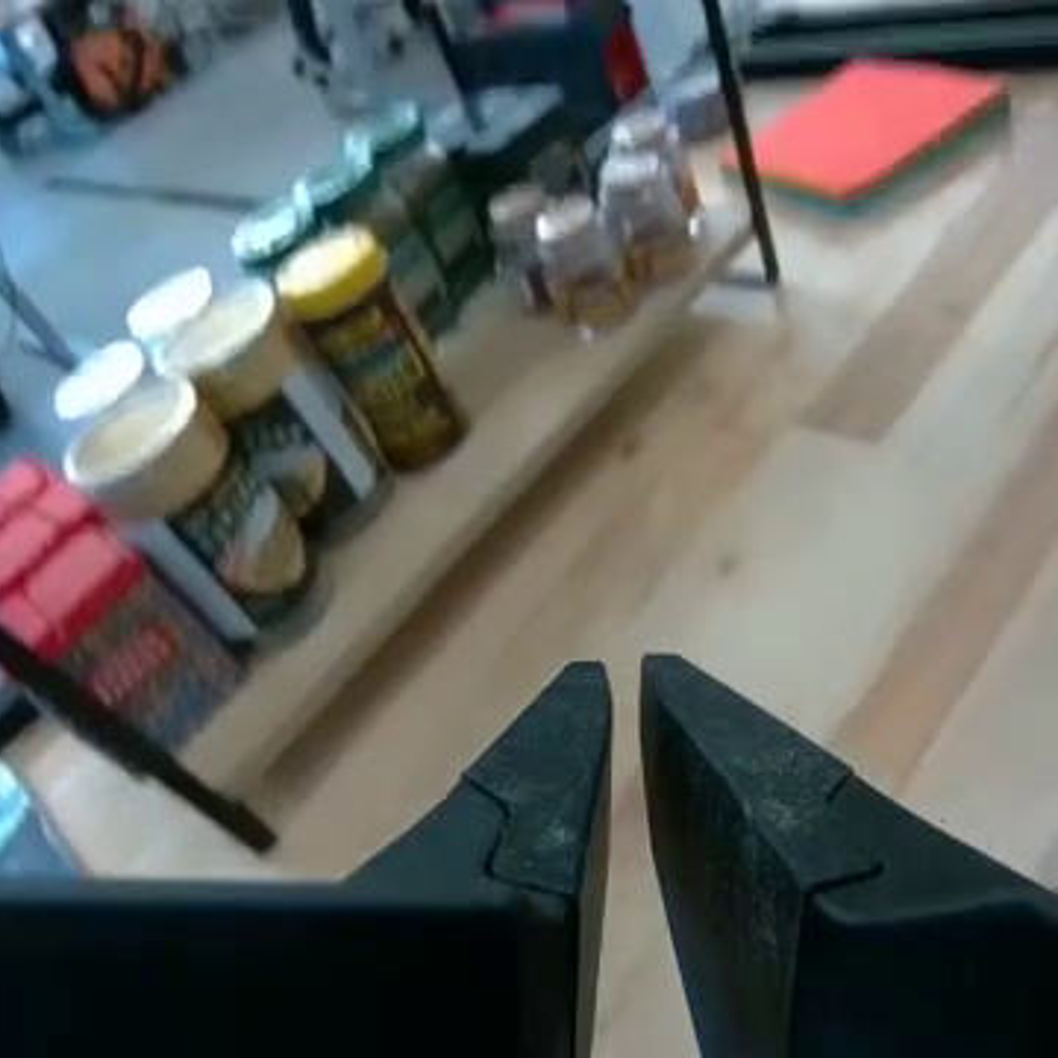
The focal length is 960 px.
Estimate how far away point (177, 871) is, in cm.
41.4
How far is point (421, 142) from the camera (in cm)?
50.9
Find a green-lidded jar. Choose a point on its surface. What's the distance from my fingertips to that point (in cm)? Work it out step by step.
Where the fingertips would meet: pixel (611, 703), depth ≈ 11.0 cm
Green-lidded jar: pixel (345, 192), depth ≈ 47.3 cm
Forward = object depth − fingertip depth = 47.3 − 11.0 = 36.3 cm
Right of the fingertips ≈ -9.9 cm
Down from the fingertips ≈ -19.1 cm
Distance = √(forward² + right² + down²) = √(36.3² + (-9.9)² + (-19.1)²) = 42.2 cm
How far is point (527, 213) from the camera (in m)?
0.486
